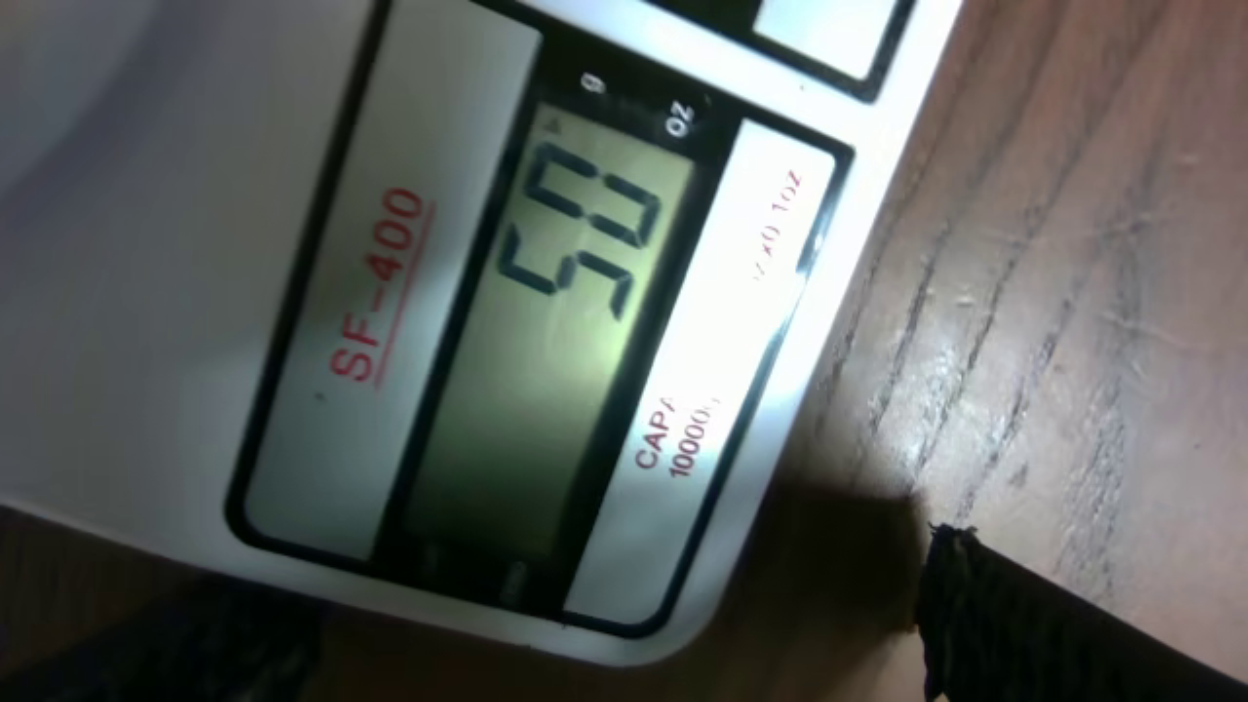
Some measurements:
Would the horizontal pixel coordinate of the centre be larger than that of the white scale at pixel (431, 242)?
Answer: yes
Viewed in portrait after an anticlockwise quarter-turn, does the white scale at pixel (431, 242) lie toward the bottom or top?
Answer: bottom
